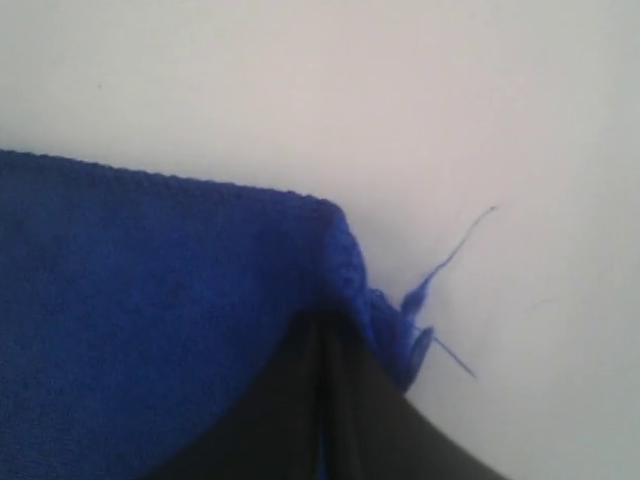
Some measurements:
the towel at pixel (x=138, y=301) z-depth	5.1 in
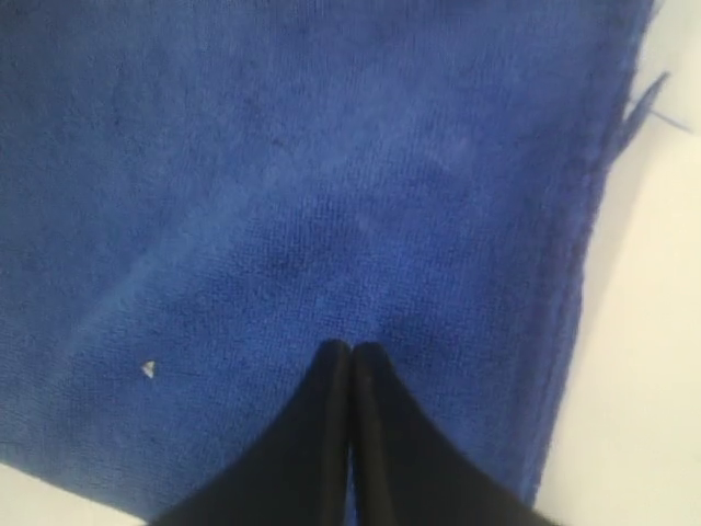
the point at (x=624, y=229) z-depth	4.9 in
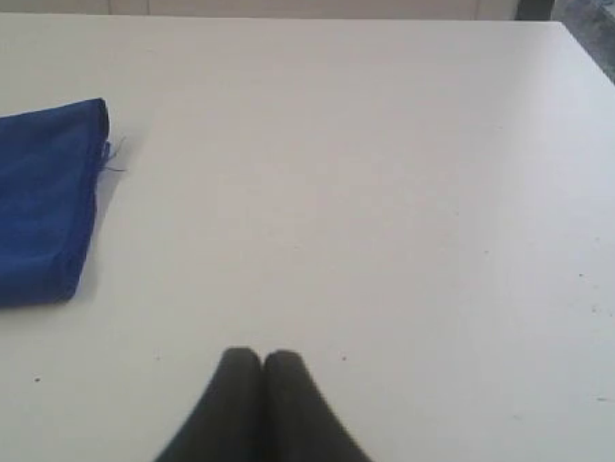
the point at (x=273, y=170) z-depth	18.4 in
